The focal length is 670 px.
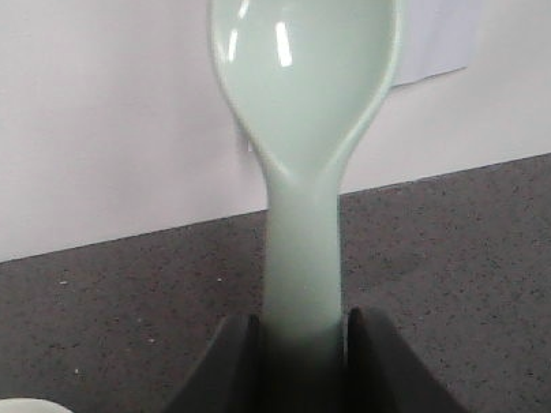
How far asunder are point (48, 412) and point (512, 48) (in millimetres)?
419

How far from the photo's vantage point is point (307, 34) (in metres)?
0.124

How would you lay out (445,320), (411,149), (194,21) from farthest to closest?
(411,149) → (445,320) → (194,21)

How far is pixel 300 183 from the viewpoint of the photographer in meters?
0.116

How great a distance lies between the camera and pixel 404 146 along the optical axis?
1.855 ft

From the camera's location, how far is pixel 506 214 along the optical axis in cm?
55.5

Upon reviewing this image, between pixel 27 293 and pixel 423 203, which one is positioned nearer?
pixel 27 293

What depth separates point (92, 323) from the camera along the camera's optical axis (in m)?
0.495

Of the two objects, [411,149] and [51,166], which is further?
[411,149]

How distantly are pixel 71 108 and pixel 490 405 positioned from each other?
0.341 m

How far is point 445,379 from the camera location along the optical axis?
0.446 meters

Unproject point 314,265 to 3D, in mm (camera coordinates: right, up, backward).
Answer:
(7, -10, -113)

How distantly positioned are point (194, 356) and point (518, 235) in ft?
0.893

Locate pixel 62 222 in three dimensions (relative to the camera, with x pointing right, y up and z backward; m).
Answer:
(-0.166, -0.013, -0.534)

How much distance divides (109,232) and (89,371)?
12.5 cm

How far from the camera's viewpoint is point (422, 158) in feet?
1.898

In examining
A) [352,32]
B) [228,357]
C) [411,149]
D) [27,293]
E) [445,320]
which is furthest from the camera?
[411,149]

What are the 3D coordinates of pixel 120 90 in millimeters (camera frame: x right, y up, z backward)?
(-107, 80, -467)

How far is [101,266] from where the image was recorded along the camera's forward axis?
0.537 meters

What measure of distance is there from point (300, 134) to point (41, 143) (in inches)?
15.79

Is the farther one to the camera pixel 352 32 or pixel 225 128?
pixel 225 128

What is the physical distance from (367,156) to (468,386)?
0.208 meters

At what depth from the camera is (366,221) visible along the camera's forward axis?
1.831ft
